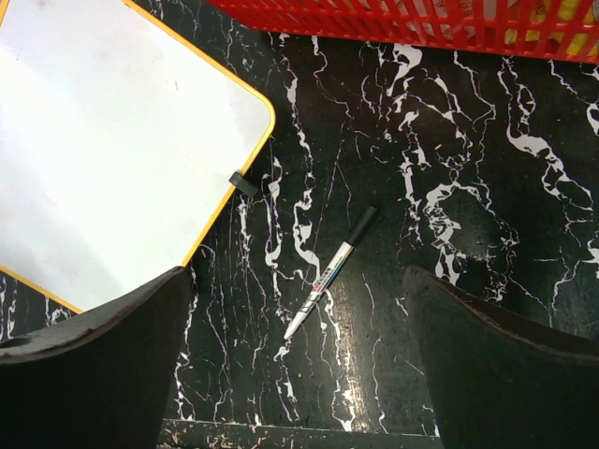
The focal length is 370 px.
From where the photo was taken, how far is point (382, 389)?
33.8 cm

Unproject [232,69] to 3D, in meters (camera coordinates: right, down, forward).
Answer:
(-0.087, -0.195, 0.447)

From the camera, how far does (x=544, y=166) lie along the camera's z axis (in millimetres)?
290

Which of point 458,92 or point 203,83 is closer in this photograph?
point 458,92

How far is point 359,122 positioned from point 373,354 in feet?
0.744

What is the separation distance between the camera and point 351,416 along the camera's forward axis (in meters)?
0.350

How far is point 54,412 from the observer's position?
0.067 metres

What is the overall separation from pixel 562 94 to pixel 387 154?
14.4cm

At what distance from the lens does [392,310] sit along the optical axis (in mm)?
339

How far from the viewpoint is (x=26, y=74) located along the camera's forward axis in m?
0.365

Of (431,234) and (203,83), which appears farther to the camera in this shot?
(203,83)

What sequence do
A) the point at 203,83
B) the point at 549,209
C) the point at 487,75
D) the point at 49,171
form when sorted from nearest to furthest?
the point at 549,209
the point at 487,75
the point at 203,83
the point at 49,171

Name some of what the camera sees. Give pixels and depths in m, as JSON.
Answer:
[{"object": "small black clip", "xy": [243, 184], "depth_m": 0.385}]

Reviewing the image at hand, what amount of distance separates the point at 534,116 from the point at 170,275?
1.012 feet

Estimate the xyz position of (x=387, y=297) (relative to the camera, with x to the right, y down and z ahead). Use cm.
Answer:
(7.8, 6.5, 34.2)

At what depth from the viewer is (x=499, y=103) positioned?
0.308 meters

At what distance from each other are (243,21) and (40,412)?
0.429 m

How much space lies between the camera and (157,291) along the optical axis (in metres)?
0.113
